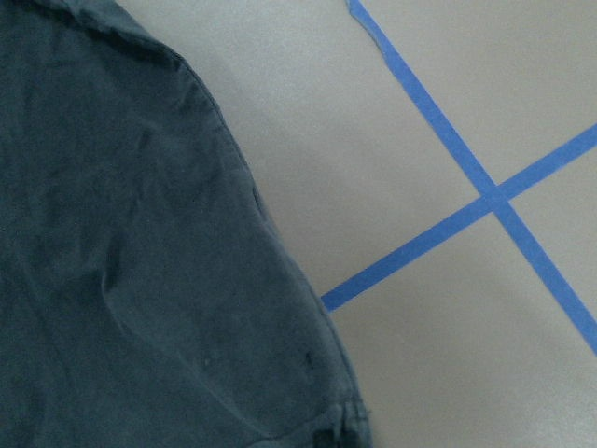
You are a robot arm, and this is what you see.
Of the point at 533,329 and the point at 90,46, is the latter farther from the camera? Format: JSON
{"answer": true}

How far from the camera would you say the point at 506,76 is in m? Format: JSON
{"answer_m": 0.250}

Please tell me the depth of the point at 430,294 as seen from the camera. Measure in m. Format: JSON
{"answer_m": 0.234}

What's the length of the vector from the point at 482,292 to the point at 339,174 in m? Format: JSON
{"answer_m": 0.102}

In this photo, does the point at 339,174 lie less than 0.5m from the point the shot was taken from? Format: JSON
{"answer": true}

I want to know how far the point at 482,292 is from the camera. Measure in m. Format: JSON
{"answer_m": 0.231}

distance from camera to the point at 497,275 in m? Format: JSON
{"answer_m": 0.231}

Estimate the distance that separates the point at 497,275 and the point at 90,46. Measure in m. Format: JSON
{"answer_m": 0.289}

